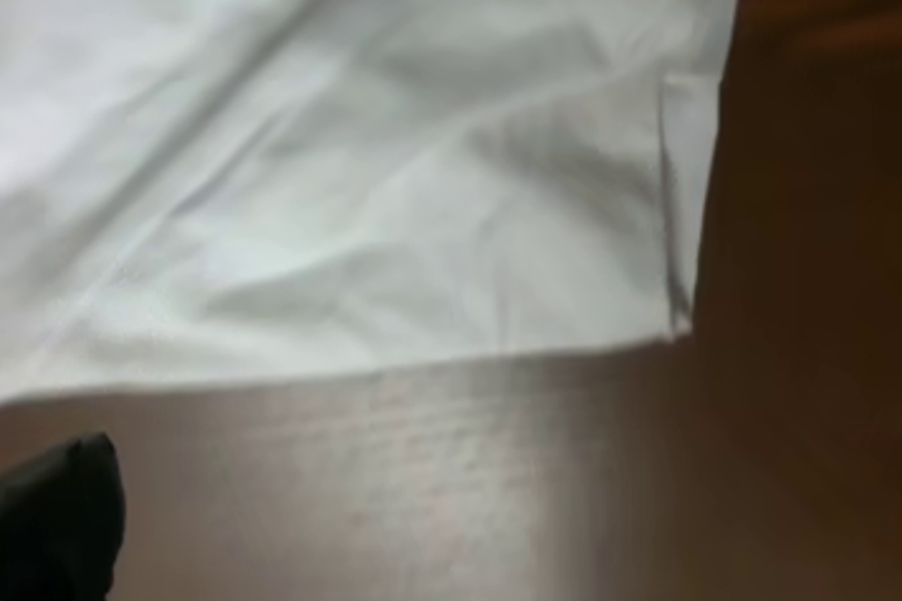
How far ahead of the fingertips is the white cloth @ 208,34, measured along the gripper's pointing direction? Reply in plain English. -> About 3.9 inches along the axis.
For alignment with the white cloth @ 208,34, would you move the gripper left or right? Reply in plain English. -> Going by the photo, left.
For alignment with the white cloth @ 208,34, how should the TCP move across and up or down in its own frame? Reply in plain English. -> It's 2.6 inches to the left and 1.3 inches up.
